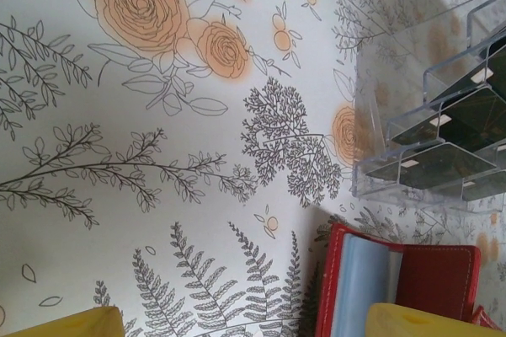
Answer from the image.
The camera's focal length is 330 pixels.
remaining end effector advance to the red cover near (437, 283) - 7.3 centimetres
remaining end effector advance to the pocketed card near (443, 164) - 13.6 centimetres
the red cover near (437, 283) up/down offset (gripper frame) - 4.9 centimetres down
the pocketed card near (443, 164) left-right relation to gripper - right
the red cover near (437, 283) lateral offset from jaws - 10.7 centimetres right
